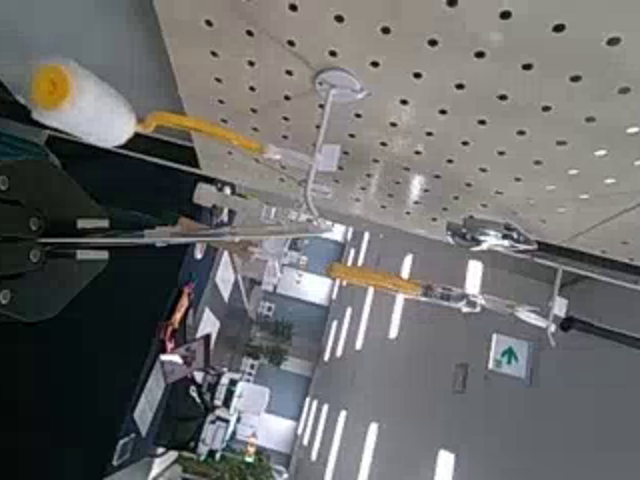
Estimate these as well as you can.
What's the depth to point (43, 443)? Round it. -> Somewhere near 127 cm.
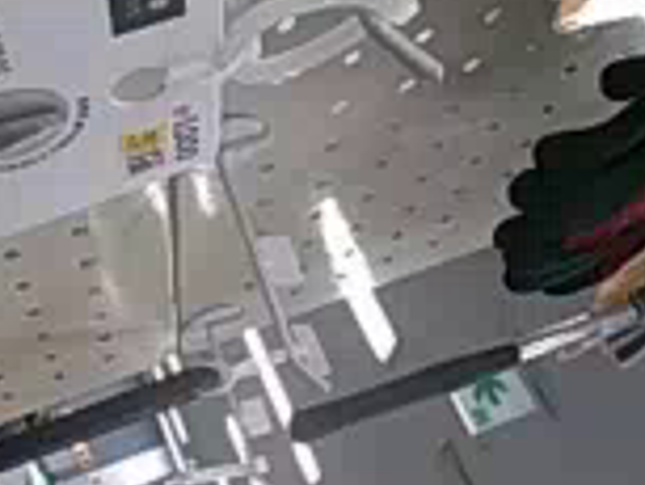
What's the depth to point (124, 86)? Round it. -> Somewhere near 15 cm.
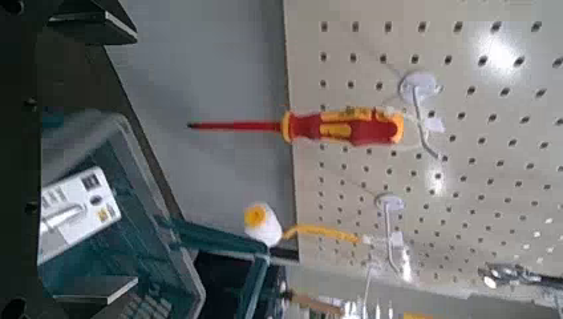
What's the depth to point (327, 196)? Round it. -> Somewhere near 42 cm.
